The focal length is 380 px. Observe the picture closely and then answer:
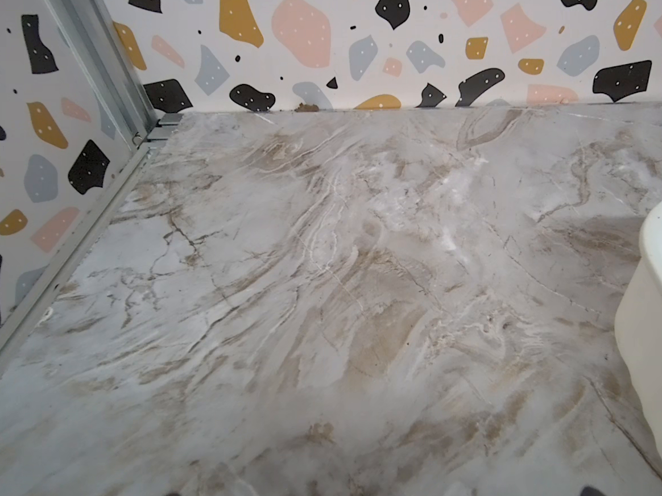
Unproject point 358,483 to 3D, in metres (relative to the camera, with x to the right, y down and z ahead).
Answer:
(0.012, 0.098, 0.161)

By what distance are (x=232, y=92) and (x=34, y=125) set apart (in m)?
0.179

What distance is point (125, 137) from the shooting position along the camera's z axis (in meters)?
0.455

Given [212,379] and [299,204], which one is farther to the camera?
[299,204]

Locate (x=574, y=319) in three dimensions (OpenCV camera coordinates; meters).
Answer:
(0.140, 0.038, 0.200)

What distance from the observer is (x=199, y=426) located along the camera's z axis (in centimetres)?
19.5

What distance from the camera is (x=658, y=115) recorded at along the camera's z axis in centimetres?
33.7

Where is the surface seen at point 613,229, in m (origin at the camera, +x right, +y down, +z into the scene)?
(0.196, -0.012, 0.243)

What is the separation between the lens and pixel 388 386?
0.627ft

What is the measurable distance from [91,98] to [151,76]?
61mm

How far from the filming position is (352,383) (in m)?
0.196

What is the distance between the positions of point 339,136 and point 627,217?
248mm

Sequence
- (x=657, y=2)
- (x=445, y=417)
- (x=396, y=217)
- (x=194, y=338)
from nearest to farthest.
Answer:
1. (x=445, y=417)
2. (x=194, y=338)
3. (x=396, y=217)
4. (x=657, y=2)

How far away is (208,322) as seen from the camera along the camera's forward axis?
24.1 cm

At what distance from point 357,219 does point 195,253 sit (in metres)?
0.117

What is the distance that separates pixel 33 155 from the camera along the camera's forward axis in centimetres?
37.8

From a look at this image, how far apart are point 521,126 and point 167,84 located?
375mm

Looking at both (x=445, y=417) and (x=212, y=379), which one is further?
(x=212, y=379)

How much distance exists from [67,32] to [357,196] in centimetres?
31.8

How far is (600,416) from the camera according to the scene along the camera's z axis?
160mm

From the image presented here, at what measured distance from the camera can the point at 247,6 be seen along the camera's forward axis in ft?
1.326

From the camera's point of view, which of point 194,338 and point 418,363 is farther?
point 194,338

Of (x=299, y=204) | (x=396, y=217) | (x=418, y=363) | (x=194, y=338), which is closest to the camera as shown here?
(x=418, y=363)
